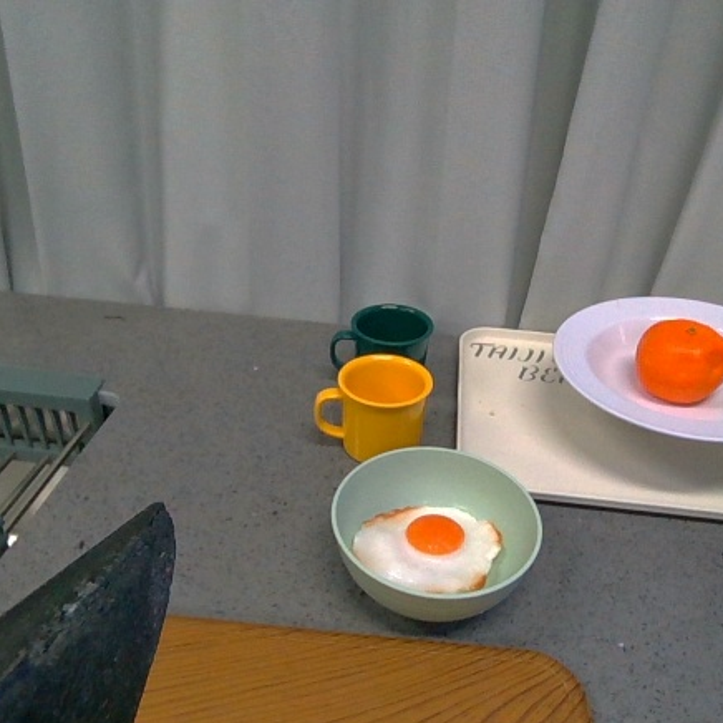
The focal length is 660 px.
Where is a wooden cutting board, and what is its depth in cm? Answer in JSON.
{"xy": [254, 708], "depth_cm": 35.6}
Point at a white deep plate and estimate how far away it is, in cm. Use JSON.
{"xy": [596, 340], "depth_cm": 60.6}
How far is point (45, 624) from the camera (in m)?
0.071
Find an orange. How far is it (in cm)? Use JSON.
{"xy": [680, 355], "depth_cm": 53.7}
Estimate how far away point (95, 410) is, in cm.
62.5
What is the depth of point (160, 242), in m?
0.746
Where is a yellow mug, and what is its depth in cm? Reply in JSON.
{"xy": [390, 418], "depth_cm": 52.1}
